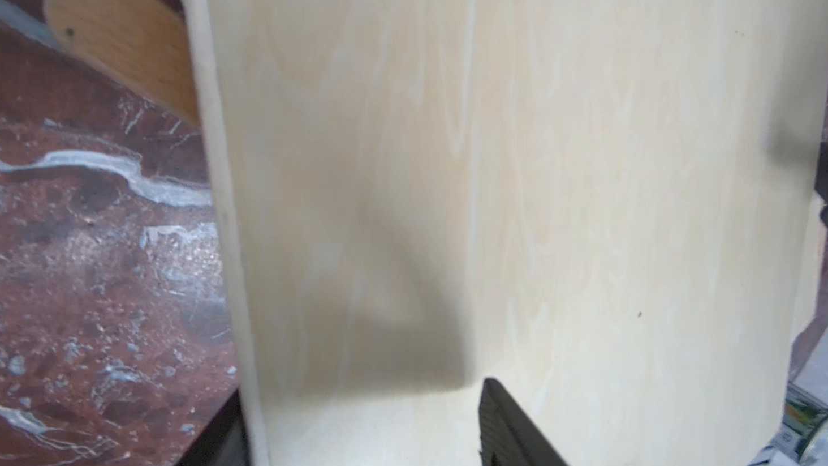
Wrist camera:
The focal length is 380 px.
The depth of the board at (514, 48) is 9.2 cm.
To aim the arm at the board at (514, 48), jog it 3.5 cm right and 7.3 cm up.
